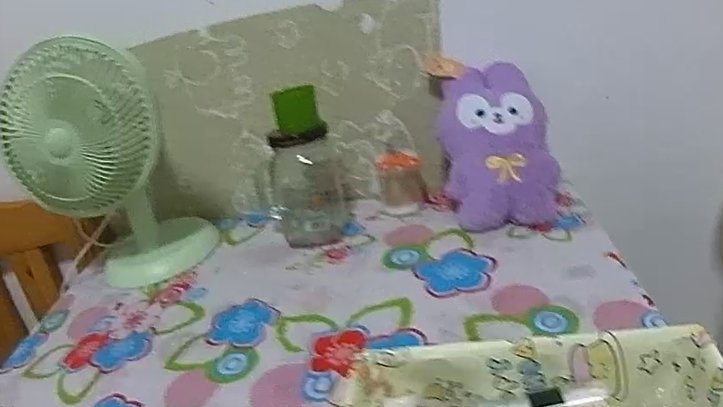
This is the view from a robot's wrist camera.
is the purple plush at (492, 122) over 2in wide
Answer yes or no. yes
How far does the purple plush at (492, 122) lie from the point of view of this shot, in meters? 0.605m
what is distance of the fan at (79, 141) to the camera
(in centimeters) 45.2cm
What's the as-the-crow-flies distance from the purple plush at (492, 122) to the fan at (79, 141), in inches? 18.6in
